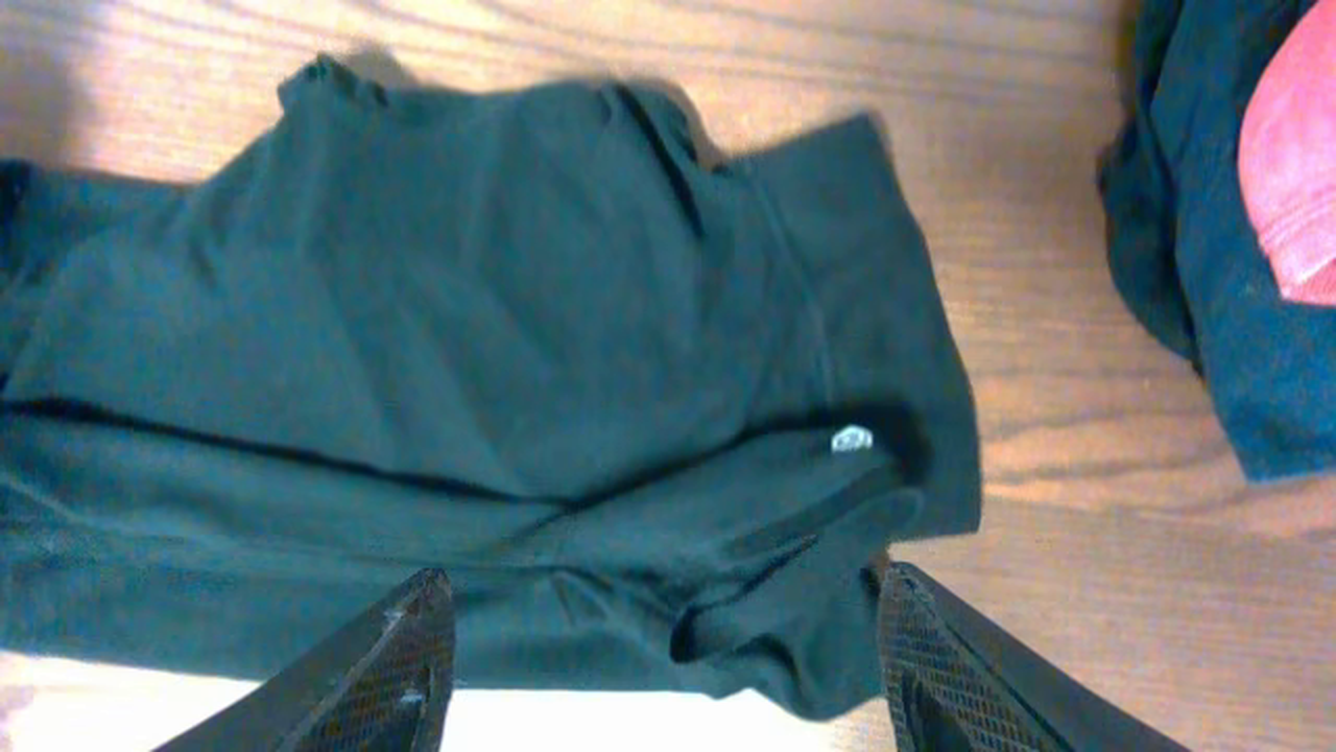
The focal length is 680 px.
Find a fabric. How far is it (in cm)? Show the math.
Position in the image: (483, 337)
Endpoints: (464, 685), (507, 93)
Size in pixels = √((507 − 464)² + (685 − 93)²) = 594 px
Physical size ≈ 31.4 cm
Depth = focal length × physical size ÷ size in pixels = 680 × 31.4 ÷ 594 = 35.9 cm
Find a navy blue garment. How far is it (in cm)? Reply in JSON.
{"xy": [1222, 274], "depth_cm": 25.6}
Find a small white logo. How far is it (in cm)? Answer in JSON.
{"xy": [850, 441], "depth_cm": 29.9}
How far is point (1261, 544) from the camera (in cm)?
29.8
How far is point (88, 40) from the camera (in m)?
0.421
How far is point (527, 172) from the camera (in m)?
0.367
